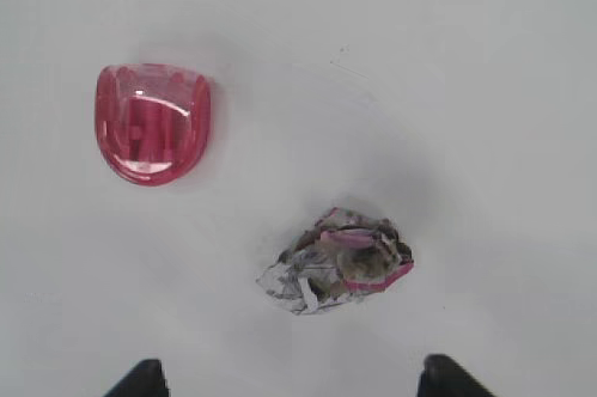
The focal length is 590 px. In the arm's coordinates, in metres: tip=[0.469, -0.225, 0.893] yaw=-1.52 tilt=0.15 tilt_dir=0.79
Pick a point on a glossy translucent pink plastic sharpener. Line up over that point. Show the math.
Glossy translucent pink plastic sharpener: at (151, 121)
Spot straight below the gripper: (309, 245)
Offset right in the image: about -0.054 m
Offset up in the image: about 0.042 m
Image right, in the arm's axes = (cos(yaw), sin(yaw)) = (cos(-1.52), sin(-1.52)) = (0.051, -0.999)
Image up, in the arm's axes = (-sin(yaw), cos(yaw)) = (0.999, 0.051)
Move = offset right * image right + offset up * image up = -0.054 * (0.051, -0.999) + 0.042 * (0.999, 0.051) = (0.039, 0.056) m
Goal = tip + move = (0.469, -0.225) + (0.039, 0.056) = (0.508, -0.169) m
Distance to move = sqrt(0.039^2 + 0.056^2) = 0.068 m
Lined up already (within 0.02 m)? 0.068 >= 0.02, so no
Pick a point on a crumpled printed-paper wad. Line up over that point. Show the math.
Crumpled printed-paper wad: at (336, 260)
Spot straight below the gripper: (309, 245)
Offset right in the image: about 0.010 m
Offset up in the image: about -0.003 m
Image right, in the arm's axes = (cos(yaw), sin(yaw)) = (cos(-1.52), sin(-1.52)) = (0.051, -0.999)
Image up, in the arm's axes = (-sin(yaw), cos(yaw)) = (0.999, 0.051)
Move = offset right * image right + offset up * image up = 0.010 * (0.051, -0.999) + (-0.003) * (0.999, 0.051) = (-0.002, -0.010) m
Goal = tip + move = (0.469, -0.225) + (-0.002, -0.010) = (0.467, -0.235) m
Distance to move = sqrt((-0.002)^2 + (-0.010)^2) = 0.010 m
Lined up already (within 0.02 m)? 0.010 < 0.02, so yes
